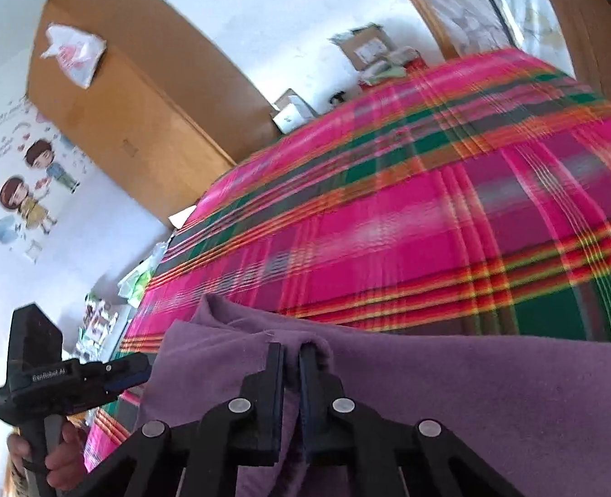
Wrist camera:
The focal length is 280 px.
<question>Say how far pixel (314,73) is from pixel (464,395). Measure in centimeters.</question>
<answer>148.4</answer>
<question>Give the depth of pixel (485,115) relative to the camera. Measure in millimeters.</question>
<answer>213</answer>
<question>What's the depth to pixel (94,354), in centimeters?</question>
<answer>89.7</answer>
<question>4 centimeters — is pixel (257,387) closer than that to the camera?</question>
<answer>No.</answer>
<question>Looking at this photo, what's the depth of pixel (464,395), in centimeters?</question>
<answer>8.5</answer>
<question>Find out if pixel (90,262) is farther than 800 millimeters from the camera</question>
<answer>Yes.</answer>
